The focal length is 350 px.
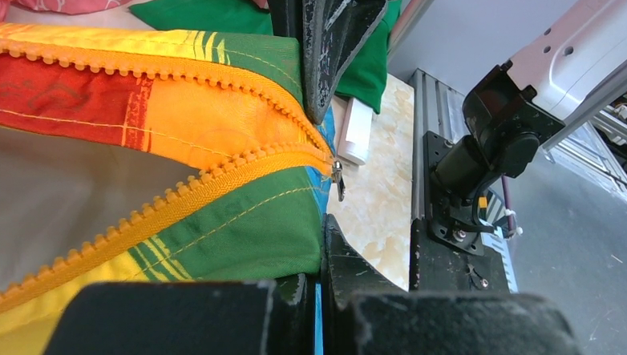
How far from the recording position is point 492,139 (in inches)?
13.18

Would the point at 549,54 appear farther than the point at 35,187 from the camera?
Yes

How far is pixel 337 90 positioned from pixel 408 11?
13.0cm

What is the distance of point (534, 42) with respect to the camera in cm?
31.8

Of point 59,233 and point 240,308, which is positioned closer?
point 240,308

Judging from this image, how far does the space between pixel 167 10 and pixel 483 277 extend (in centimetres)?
46.8

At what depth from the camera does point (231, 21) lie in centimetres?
46.9

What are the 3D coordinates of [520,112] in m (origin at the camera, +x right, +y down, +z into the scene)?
(0.189, -0.059, 0.311)

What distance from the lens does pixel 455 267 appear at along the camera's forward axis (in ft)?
1.14

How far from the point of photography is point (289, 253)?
9.6 cm

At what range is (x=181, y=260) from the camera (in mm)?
95

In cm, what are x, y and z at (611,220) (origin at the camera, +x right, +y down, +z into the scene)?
(51.7, 7.5, 58.5)

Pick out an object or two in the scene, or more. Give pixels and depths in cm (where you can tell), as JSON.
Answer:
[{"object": "small metal slider", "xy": [336, 175]}, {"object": "jacket", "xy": [239, 232], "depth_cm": 9.7}]

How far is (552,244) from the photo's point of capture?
0.45 metres

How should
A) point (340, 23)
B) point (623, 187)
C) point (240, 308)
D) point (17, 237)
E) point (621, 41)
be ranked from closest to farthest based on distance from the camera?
point (240, 308) < point (340, 23) < point (17, 237) < point (621, 41) < point (623, 187)

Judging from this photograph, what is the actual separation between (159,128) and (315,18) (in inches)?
2.65

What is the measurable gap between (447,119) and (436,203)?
0.24 m

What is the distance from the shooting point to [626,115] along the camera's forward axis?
3.547 ft
